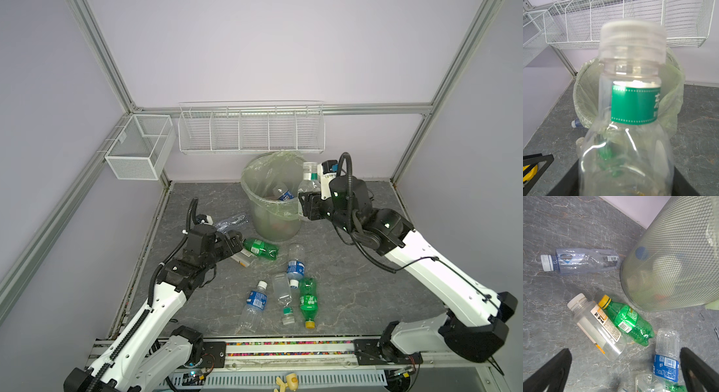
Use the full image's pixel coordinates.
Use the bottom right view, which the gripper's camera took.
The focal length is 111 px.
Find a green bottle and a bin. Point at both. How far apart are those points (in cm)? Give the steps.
Green bottle: pixel (629, 321), depth ≈ 26.0 cm
Bin: pixel (676, 264), depth ≈ 19.4 cm
Offset in the image plane ≈ 13.6 cm
Depth offset = 26.0 − 19.4 = 6.6 cm
Total distance = √(offset in the image plane² + depth offset²) = √(13.6² + 6.6²) = 15.1 cm
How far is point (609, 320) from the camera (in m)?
0.248
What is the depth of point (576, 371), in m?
0.234
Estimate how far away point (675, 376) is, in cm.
27.8
